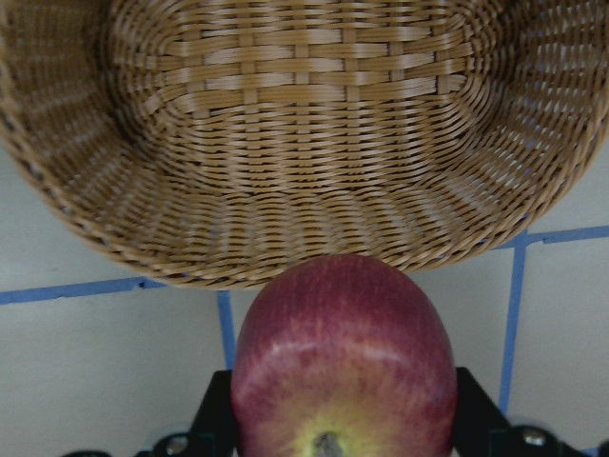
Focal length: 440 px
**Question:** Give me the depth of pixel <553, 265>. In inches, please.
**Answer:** 14.5in.

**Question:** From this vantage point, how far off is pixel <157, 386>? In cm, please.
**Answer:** 35.6cm.

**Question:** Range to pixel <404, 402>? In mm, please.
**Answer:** 118mm.

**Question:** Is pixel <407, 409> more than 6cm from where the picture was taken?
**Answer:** Yes.

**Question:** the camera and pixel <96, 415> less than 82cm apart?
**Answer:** Yes.

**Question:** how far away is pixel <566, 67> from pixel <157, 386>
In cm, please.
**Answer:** 37.4cm.

